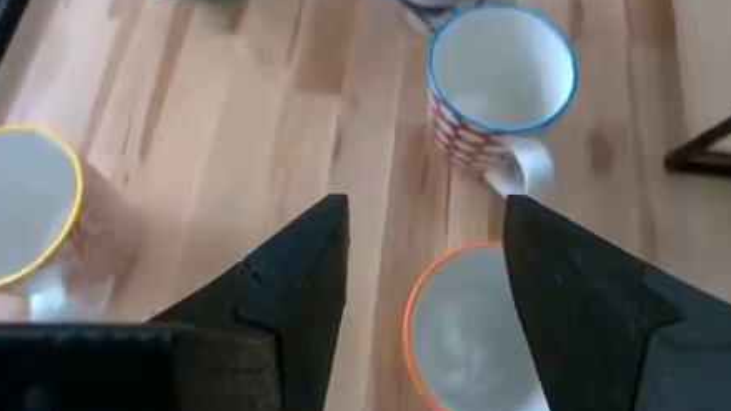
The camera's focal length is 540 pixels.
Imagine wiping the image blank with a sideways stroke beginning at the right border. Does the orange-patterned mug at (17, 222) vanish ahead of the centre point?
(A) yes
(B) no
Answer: B
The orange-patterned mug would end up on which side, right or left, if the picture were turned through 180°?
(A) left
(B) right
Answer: B
